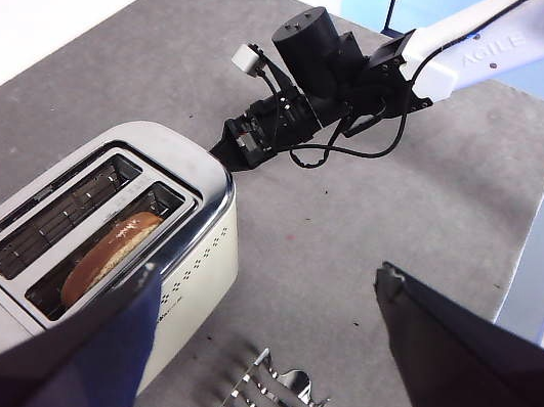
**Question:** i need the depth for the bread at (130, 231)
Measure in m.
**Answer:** ~0.389 m

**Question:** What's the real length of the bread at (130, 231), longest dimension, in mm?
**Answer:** ~96 mm

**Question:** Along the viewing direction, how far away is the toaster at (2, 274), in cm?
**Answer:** ~36.5 cm

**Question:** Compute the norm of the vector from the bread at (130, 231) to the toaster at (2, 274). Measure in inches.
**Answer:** ~3.9 in

